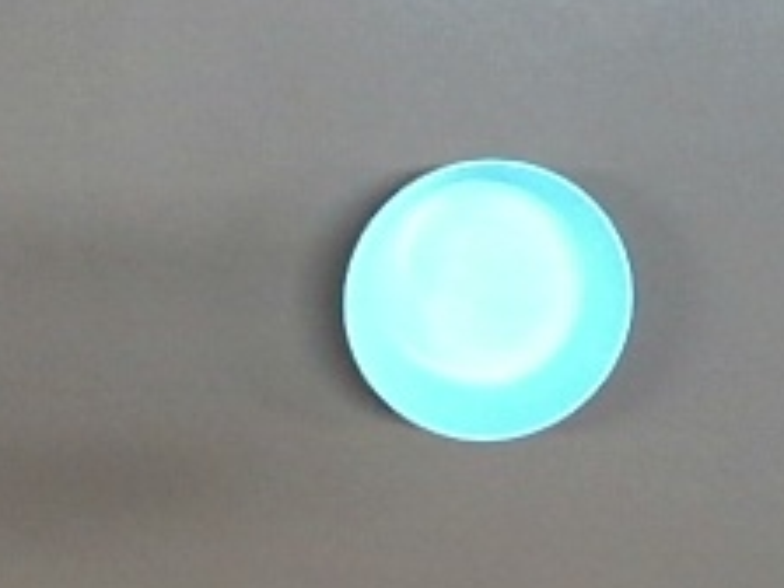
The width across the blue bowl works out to 4.8 inches.
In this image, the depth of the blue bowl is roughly 23.8 inches.
